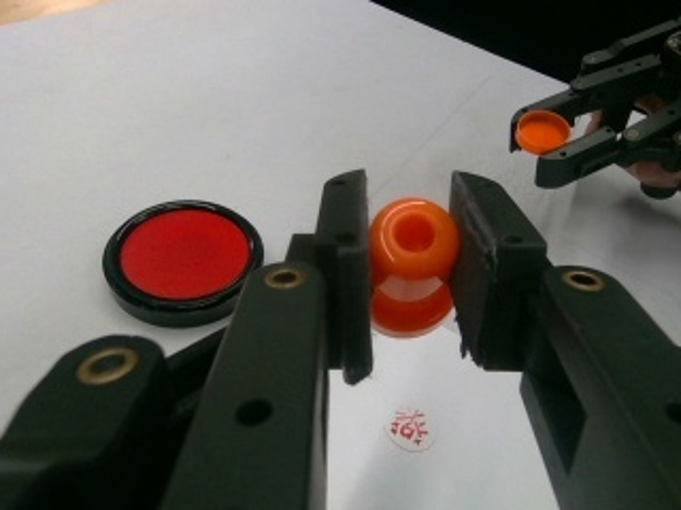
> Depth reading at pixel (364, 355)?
~85 millimeters
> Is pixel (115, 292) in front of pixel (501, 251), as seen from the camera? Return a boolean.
False
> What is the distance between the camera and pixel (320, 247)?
~80 millimeters
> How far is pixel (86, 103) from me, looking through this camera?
~301 millimeters
